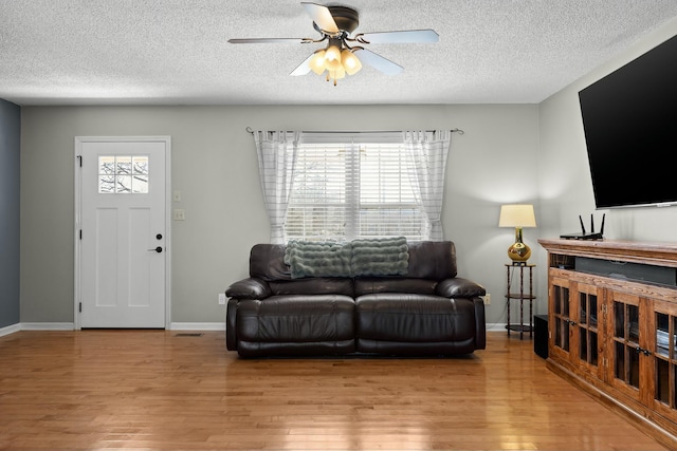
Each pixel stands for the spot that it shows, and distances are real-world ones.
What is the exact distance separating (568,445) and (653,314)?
31.9 inches

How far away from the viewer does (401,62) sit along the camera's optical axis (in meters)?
3.96

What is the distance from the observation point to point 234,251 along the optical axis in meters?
5.24

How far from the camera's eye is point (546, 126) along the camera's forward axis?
503cm

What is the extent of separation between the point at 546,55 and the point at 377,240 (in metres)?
2.15

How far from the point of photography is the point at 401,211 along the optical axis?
522cm

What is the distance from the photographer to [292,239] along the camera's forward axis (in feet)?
17.0

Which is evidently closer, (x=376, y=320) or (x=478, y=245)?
(x=376, y=320)

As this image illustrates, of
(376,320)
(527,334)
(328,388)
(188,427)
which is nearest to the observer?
(188,427)

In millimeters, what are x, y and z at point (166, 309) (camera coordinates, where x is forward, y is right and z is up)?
(5215, -1822, -897)

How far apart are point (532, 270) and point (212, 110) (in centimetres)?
381

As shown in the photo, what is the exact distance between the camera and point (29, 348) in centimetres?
444

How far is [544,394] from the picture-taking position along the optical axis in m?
3.20

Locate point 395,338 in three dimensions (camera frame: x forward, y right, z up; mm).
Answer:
(4004, 461, -921)

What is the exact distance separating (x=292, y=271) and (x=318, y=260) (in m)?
0.27

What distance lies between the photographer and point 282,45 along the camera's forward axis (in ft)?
11.7

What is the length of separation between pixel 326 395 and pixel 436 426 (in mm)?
795

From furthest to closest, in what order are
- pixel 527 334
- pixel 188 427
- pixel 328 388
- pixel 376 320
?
pixel 527 334 > pixel 376 320 > pixel 328 388 > pixel 188 427

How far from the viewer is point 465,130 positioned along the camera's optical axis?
5230 millimetres

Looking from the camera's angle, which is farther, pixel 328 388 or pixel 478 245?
pixel 478 245

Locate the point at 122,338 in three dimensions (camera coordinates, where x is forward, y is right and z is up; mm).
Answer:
(4820, -2120, -1109)

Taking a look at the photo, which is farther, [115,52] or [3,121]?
[3,121]

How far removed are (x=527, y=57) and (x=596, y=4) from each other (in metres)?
0.90
